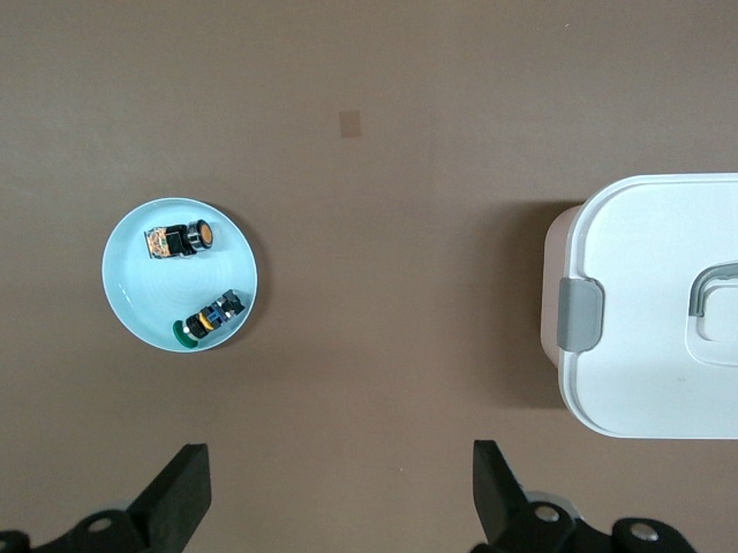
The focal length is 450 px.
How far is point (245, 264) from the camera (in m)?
0.538
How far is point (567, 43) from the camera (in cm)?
49.6
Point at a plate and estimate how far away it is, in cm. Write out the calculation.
Position in the image: (152, 293)
Opposite edges: (103, 275), (256, 275)
Size in pixels = 256 - 103 = 153 px
Real size ≈ 18.4 cm
Distance = focal length * real size / size in pixels = 450 * 18.4 / 153 = 54.1 cm
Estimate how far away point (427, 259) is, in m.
0.535
